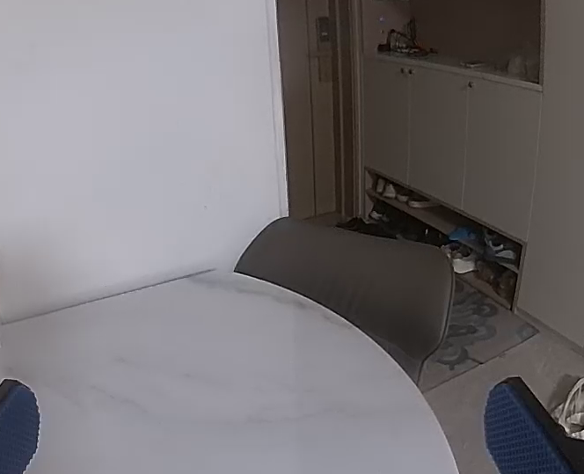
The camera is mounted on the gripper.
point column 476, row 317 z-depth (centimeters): 222.5
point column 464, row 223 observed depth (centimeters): 248.9
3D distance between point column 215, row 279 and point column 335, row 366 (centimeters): 37.3
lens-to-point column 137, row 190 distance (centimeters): 102.1
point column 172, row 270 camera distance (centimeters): 112.3
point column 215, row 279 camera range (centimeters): 111.5
